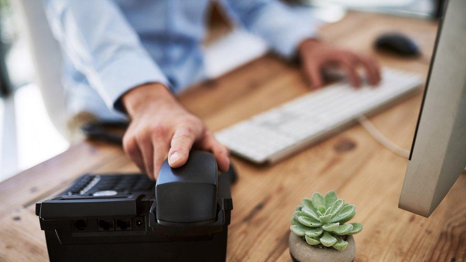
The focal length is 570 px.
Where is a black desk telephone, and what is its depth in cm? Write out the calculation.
Position in the image: (142, 215)
Endpoints: (41, 228), (232, 204)
Apparent size = sqrt((232 - 41)**2 + (228 - 204)**2) = 193 px
Actual size ~ 20.9 cm
Depth = focal length * actual size / apparent size = 570 * 20.9 / 193 = 61.7 cm
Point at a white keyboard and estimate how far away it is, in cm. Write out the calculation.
Position in the image: (311, 117)
Endpoints: (229, 148), (420, 77)
Apparent size = sqrt((420 - 229)**2 + (148 - 77)**2) = 204 px
Actual size ~ 32.4 cm
Depth = focal length * actual size / apparent size = 570 * 32.4 / 204 = 90.5 cm
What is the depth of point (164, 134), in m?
0.715
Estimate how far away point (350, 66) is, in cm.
104.7
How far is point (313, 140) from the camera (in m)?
0.865
